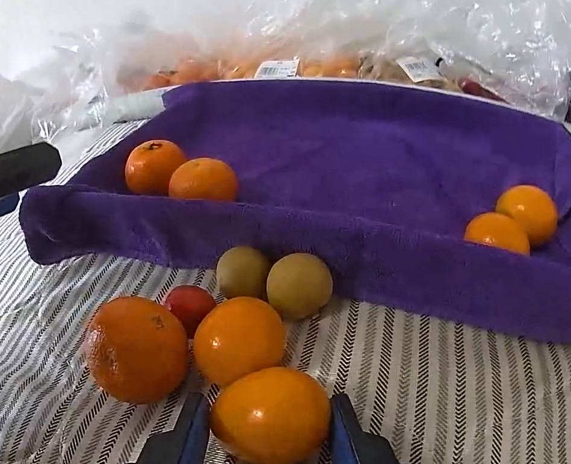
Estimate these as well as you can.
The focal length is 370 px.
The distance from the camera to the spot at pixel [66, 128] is 34.3 centimetres.
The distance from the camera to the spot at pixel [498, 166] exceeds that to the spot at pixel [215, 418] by 13.6 centimetres.
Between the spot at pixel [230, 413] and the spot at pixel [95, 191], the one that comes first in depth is the spot at pixel [230, 413].
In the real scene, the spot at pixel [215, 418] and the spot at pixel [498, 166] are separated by 24.7 centimetres, point to point.
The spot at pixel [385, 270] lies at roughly 14.7 centimetres from the camera.
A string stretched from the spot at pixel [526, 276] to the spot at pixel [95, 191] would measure 23.5 centimetres.
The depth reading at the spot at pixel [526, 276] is 12.3 centimetres.
